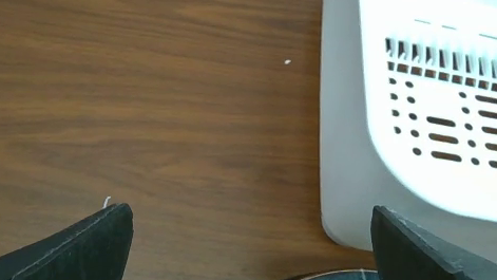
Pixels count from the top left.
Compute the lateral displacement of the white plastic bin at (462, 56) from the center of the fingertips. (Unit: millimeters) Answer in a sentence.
The lateral move that lines the hand up with the white plastic bin is 205 mm right.
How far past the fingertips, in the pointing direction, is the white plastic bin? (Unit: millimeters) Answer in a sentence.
Moving straight along its axis, the tool tip reaches the level of the white plastic bin after 269 mm.
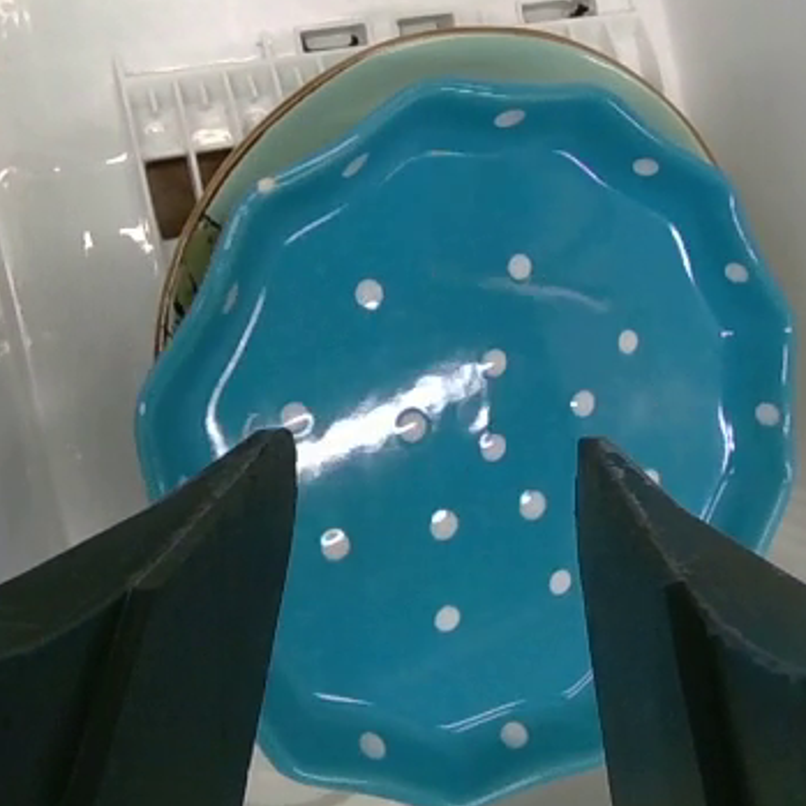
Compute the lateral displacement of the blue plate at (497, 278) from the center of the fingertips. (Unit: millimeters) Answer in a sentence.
The lateral move that lines the hand up with the blue plate is 12 mm right.
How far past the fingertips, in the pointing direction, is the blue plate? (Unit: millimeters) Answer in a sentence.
Moving straight along its axis, the tool tip reaches the level of the blue plate after 81 mm.
